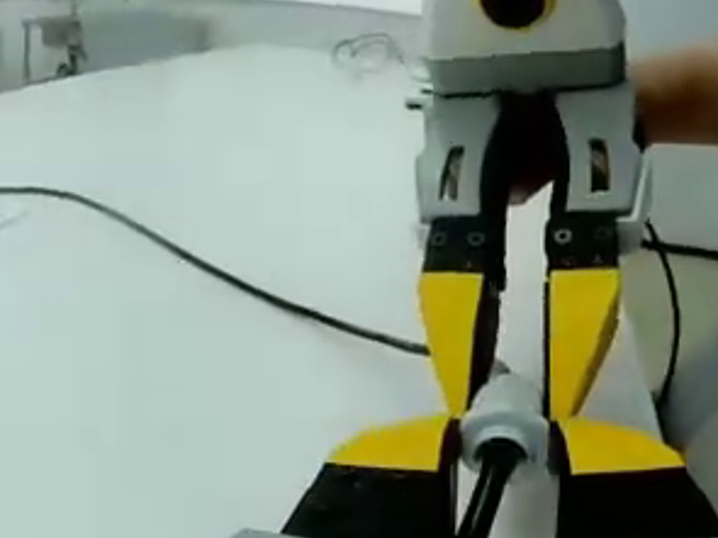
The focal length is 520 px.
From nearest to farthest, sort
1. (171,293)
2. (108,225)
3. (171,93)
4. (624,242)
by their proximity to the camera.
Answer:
(624,242)
(171,293)
(108,225)
(171,93)

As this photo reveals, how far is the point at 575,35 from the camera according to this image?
156 mm

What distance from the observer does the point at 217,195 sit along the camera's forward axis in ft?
1.85

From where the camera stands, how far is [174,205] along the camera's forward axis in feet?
1.74

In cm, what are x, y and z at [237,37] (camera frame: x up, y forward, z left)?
(117.6, 250.6, 70.6)

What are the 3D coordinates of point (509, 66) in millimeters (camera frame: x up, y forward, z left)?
(76, 177, -55)

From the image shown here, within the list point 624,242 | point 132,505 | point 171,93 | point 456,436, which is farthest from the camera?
point 171,93

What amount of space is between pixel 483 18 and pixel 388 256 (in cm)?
31.8

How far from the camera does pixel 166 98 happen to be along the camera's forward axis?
1005mm

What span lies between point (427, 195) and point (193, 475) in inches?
7.29

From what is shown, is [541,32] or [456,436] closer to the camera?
[456,436]

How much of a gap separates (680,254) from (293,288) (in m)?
2.47

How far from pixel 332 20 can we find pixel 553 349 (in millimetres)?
2506

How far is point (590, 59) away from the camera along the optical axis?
16.3cm

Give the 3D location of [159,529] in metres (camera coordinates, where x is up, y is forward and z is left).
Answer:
(-0.123, 0.210, 0.101)

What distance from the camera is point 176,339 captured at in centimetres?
33.9

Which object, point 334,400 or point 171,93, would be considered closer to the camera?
point 334,400

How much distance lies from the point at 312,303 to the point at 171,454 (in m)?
0.17

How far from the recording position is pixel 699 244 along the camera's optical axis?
215.8 cm

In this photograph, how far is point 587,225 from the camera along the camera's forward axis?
0.497 feet

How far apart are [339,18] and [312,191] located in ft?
6.65

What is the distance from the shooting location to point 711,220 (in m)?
2.08

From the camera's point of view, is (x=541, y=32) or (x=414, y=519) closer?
(x=414, y=519)
